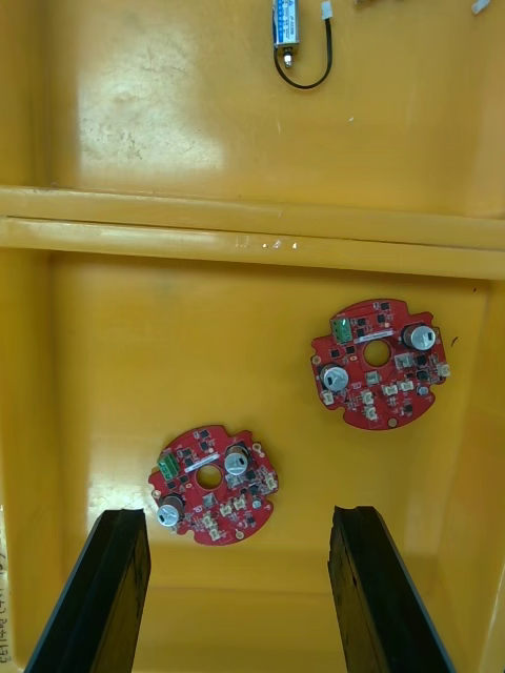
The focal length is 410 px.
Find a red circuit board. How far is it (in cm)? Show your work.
Location: (239, 508)
Opposite edges: (187, 432), (242, 539)
Span in the image = √((242 - 187)² + (539 - 432)²) = 120 px
Physical span ≈ 9.1 cm
Distance = focal length × physical span / span in the image = 410 × 9.1 / 120 = 31.1 cm
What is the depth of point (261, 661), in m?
0.286
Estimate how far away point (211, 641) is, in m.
0.297
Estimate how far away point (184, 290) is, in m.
0.282
